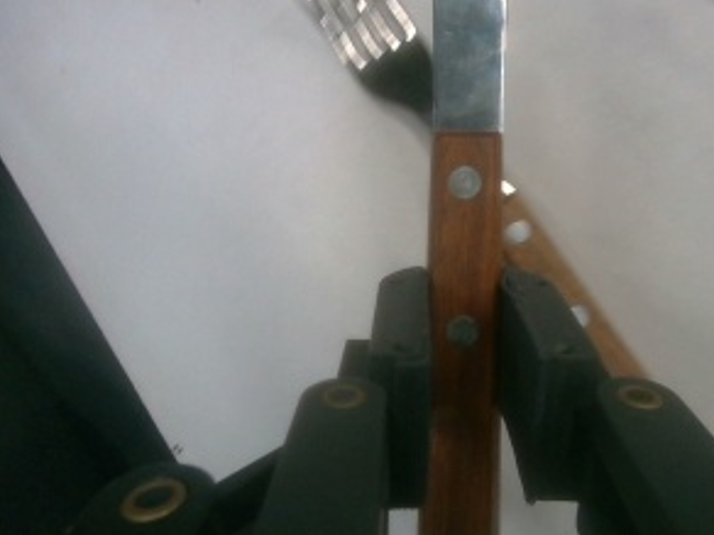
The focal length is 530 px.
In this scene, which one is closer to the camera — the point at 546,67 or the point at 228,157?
the point at 546,67

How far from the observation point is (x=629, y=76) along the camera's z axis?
0.15 meters

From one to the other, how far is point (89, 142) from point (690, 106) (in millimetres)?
194

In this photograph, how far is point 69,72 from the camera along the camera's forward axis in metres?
0.20

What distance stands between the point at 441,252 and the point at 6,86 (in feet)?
0.64

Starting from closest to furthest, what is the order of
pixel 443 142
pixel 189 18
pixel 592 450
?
pixel 592 450 → pixel 443 142 → pixel 189 18

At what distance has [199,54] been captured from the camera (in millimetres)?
189

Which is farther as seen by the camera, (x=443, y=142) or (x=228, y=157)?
(x=228, y=157)

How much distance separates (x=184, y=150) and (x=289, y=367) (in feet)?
0.27

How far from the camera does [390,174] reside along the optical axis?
0.16 metres

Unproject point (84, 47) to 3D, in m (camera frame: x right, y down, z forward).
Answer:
(-0.097, -0.079, 0.202)

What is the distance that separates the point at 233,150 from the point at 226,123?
10mm

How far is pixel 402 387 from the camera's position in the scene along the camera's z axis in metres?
0.07

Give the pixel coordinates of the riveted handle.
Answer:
[460, 348]

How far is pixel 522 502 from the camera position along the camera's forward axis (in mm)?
135

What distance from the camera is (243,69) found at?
0.18m

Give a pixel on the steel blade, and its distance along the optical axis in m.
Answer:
[465,54], 0.090 m

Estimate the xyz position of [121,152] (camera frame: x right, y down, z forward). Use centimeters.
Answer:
(-7.9, -3.9, 18.9)

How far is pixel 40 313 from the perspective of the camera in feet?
0.73
